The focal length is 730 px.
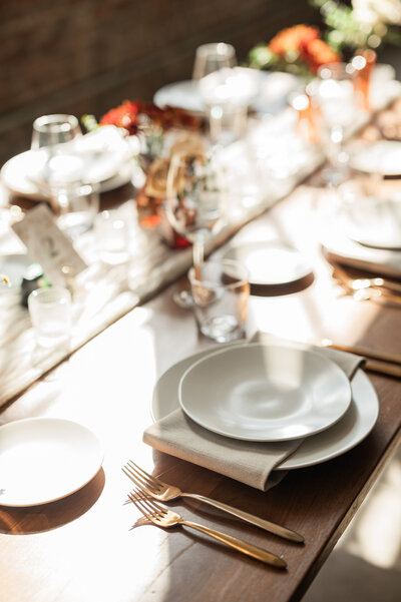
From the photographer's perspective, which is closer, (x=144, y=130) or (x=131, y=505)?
(x=131, y=505)

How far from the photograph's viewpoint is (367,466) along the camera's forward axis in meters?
0.87

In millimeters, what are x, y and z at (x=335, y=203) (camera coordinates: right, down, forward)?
(308, -222, 1666)

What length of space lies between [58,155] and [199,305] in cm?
55

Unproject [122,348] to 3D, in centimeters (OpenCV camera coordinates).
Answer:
(-12, 7, 116)

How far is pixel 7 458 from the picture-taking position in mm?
896

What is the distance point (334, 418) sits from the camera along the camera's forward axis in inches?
34.7

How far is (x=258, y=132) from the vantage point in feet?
6.82

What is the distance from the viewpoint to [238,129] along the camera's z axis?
2.08 meters

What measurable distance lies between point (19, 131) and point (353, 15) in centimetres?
153

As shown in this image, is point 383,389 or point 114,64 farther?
point 114,64

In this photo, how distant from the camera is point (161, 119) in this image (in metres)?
1.60

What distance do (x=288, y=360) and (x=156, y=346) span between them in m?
0.23

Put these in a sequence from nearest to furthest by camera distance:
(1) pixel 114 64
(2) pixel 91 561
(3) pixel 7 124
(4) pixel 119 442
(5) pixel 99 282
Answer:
(2) pixel 91 561 → (4) pixel 119 442 → (5) pixel 99 282 → (3) pixel 7 124 → (1) pixel 114 64

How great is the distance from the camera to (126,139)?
63.6 inches

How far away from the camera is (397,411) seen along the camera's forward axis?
967mm

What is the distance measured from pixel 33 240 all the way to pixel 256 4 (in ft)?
12.6

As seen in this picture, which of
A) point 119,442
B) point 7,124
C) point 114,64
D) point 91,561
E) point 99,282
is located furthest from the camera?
point 114,64

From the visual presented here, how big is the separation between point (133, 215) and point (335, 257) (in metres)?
0.48

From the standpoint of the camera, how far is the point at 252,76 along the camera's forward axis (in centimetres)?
242

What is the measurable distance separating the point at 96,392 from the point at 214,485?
267mm

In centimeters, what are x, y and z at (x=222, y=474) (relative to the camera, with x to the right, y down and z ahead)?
(3, 21, 87)
